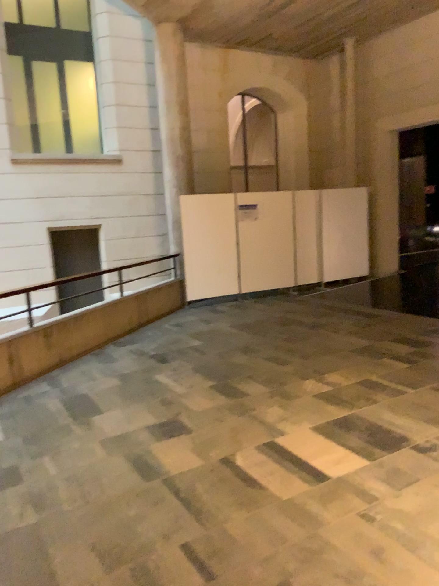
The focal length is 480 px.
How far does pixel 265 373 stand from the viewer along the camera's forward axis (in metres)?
4.72

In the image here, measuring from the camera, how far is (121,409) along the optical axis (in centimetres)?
403

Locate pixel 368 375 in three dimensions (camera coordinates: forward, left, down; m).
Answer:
(4.44, -1.35, 0.77)

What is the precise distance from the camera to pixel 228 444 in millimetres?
3328

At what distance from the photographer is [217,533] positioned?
2.40m

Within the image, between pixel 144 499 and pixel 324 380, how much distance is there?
2.20 meters

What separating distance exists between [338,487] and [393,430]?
2.81ft

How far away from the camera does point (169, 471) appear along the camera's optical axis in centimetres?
301

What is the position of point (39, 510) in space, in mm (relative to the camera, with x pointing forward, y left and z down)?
(2699, 1013, 1221)

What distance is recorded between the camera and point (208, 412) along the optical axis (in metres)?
3.89

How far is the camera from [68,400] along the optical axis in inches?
169

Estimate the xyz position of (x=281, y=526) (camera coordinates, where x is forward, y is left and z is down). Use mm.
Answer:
(2426, -305, 1178)

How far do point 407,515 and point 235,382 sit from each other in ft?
7.33

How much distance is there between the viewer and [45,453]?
11.0 ft

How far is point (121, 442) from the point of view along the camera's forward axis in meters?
3.45

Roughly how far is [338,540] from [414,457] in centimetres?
97
